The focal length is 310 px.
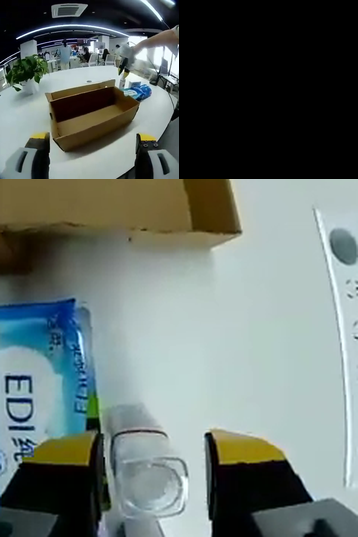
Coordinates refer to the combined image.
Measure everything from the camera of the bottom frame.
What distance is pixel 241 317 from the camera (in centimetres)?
24.9

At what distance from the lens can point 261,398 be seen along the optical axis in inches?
9.93

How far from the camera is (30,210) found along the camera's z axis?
5.45 inches

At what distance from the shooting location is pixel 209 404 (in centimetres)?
24.3

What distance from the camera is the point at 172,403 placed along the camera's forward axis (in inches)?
9.31

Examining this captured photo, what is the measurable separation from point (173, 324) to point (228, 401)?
0.07 meters

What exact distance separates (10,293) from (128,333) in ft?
0.32

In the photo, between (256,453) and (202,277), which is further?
(202,277)

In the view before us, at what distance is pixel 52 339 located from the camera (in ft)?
0.60

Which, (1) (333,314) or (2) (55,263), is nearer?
(2) (55,263)

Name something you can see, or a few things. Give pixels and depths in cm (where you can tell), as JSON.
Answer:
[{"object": "blue soft wipes pack", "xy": [8, 400], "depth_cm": 17.4}, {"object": "clear bottle", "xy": [147, 474]}]

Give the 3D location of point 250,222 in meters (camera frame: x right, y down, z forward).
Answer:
(0.066, -0.117, 0.252)

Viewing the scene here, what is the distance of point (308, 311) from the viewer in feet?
0.86

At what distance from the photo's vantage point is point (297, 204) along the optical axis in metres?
0.26

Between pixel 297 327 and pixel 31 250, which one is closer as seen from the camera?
pixel 31 250

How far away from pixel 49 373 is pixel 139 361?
2.80 inches

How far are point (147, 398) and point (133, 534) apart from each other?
4.17 inches

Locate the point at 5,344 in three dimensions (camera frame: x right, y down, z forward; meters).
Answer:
(-0.108, -0.005, 0.173)
